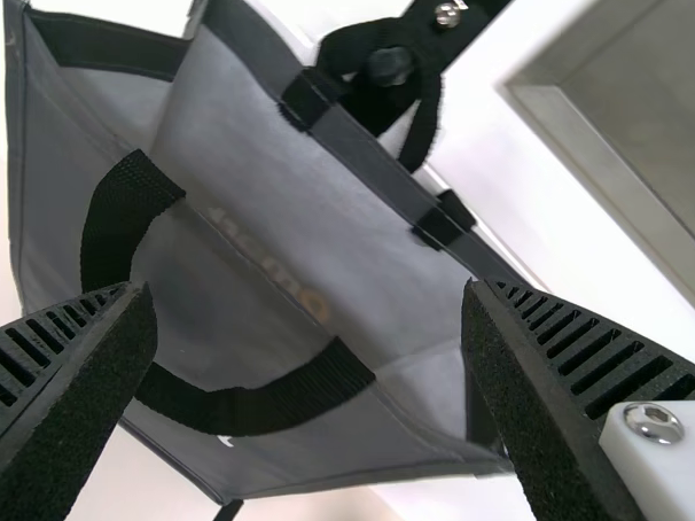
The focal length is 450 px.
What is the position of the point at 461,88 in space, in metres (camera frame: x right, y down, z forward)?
(0.104, -0.157, 0.413)

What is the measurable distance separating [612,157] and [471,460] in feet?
0.99

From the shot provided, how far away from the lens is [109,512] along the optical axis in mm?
440

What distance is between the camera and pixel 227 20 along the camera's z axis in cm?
26.6

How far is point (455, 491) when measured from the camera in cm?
52.7

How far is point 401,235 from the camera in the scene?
12.24 inches

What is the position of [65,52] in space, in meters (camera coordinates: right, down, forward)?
(-0.126, -0.093, 0.199)

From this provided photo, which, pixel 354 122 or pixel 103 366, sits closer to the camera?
pixel 103 366

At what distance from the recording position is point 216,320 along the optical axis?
0.23 m

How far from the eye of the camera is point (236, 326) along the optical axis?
0.22 m

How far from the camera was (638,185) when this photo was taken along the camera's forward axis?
393 mm

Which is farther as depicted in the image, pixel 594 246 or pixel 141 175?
pixel 594 246

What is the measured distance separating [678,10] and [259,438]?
1.420 ft

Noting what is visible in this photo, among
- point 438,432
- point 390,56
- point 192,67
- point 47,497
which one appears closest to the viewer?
point 47,497

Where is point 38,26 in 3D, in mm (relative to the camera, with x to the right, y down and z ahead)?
(-129, -97, 185)

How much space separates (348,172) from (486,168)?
0.20m

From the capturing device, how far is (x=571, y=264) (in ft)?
1.53

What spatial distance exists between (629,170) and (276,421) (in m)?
0.36

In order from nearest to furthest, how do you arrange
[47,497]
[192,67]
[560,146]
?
[47,497] → [192,67] → [560,146]

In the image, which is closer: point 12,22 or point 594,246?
point 12,22

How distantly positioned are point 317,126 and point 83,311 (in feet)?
0.70

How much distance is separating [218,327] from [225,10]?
0.18 meters

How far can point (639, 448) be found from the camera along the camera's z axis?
5.8cm
